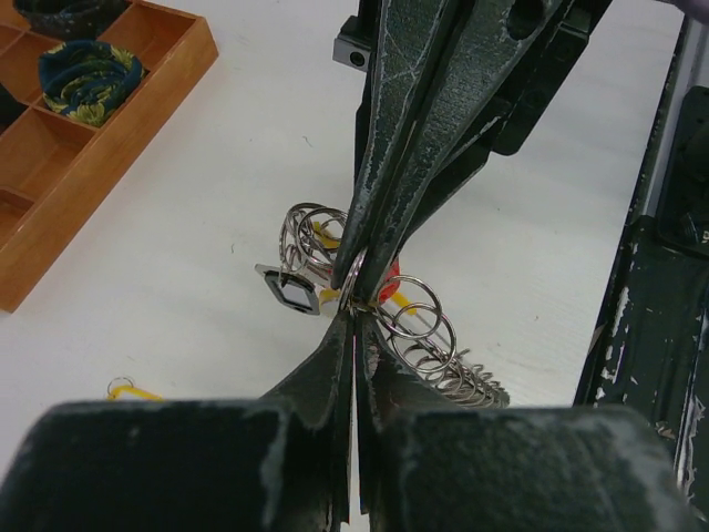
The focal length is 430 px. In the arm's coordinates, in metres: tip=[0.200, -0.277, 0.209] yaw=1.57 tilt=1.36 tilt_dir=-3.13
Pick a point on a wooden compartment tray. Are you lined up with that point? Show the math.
Wooden compartment tray: at (62, 180)
Going straight down, the gripper lands at: (354, 321)
Offset right in the picture: about -0.260 m
Offset up in the picture: about 0.183 m
Picture right, in the arm's axes = (cos(yaw), sin(yaw)) = (cos(1.57), sin(1.57)) = (0.001, 1.000)
Picture up, in the arm's axes = (-sin(yaw), cos(yaw)) = (-1.000, 0.001)
Move = offset right * picture right + offset up * picture up = -0.260 * (0.001, 1.000) + 0.183 * (-1.000, 0.001) = (-0.183, -0.260) m
Goal = tip + move = (0.200, -0.277) + (-0.183, -0.260) = (0.017, -0.537) m
Distance to move = sqrt((-0.183)^2 + (-0.260)^2) = 0.318 m
Lined up (within 0.02 m)? 0.318 >= 0.02, so no
